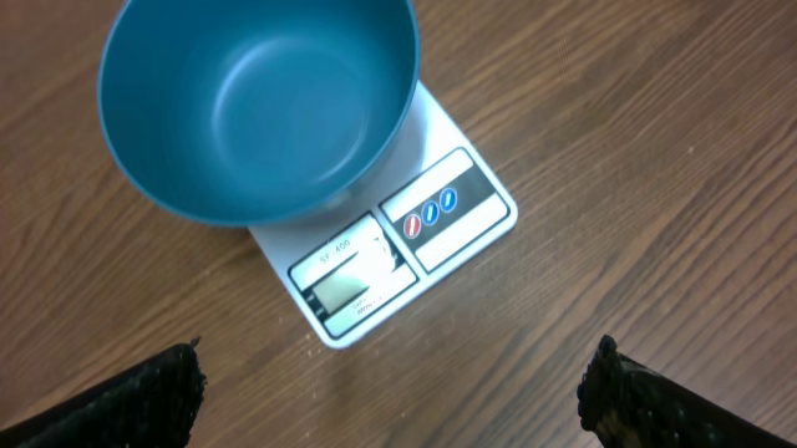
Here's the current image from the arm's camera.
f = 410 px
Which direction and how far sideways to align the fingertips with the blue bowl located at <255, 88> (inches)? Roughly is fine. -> left: 4
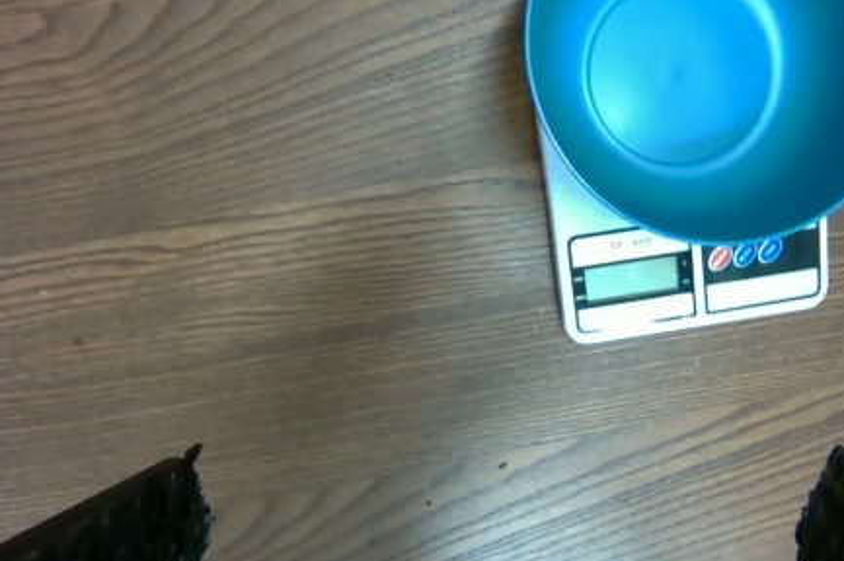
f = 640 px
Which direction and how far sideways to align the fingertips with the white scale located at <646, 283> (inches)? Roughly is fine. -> right: 3
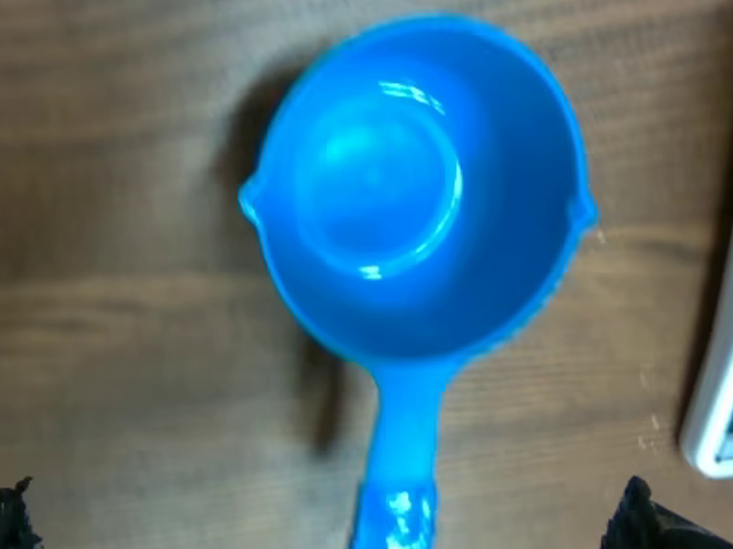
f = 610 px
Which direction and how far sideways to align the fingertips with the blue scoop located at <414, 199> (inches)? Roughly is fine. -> right: 1
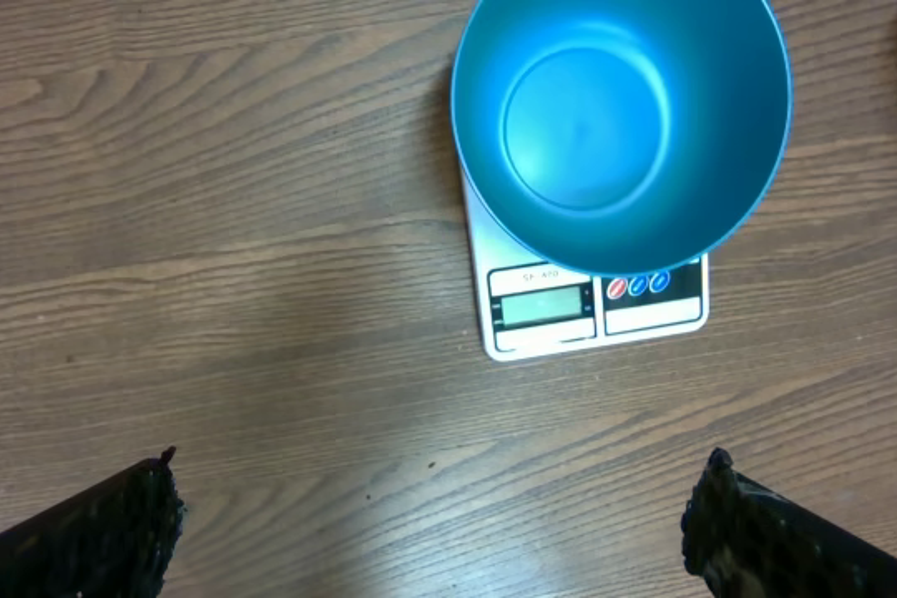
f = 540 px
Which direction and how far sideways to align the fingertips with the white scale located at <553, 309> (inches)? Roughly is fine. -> right: 3
